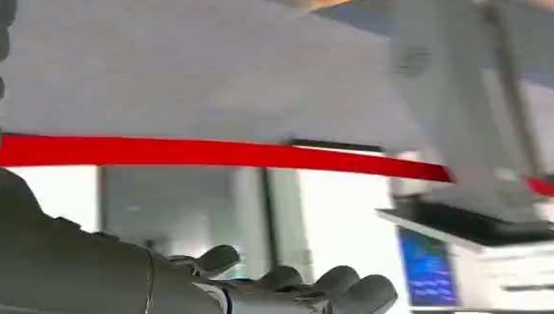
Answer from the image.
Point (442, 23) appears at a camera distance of 43.2 in.
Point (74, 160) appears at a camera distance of 25.4 in.
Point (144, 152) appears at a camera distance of 28.1 in.
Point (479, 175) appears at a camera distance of 38.6 in.
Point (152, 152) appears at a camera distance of 28.4 in.
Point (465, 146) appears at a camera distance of 39.6 in.
